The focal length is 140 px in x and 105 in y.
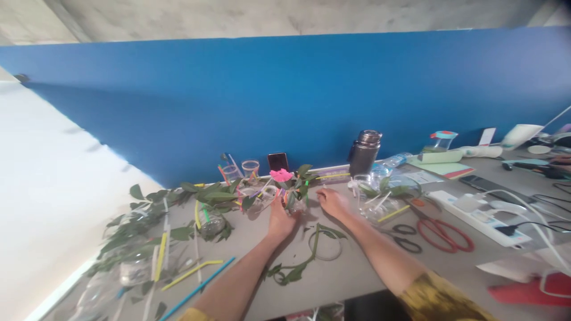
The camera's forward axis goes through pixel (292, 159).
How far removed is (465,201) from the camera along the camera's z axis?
1.310 feet

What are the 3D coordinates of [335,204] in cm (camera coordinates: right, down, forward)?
(12.0, 16.8, 39.7)

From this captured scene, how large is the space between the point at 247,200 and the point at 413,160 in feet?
2.661

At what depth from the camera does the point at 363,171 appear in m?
0.555

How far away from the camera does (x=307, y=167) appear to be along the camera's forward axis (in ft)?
1.271

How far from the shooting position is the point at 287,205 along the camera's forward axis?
0.302 meters

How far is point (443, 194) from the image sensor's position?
47.0cm

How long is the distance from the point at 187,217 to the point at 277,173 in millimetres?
424

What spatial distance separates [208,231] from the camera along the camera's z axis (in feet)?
1.254

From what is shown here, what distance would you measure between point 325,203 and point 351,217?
7.9 cm

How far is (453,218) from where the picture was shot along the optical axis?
41.0cm

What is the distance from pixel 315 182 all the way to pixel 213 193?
38.2cm

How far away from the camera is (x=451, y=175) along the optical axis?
0.589 metres

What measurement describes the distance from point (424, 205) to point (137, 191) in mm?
988

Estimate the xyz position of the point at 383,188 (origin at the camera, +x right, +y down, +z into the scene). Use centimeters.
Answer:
(32.2, 14.0, 50.4)

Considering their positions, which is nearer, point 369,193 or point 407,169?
point 369,193

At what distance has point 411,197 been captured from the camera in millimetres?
488

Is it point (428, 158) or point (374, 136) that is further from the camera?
point (428, 158)

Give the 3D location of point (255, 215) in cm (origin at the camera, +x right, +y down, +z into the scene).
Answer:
(-12.5, 24.2, 46.1)

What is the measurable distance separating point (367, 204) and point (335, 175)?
18.6 centimetres
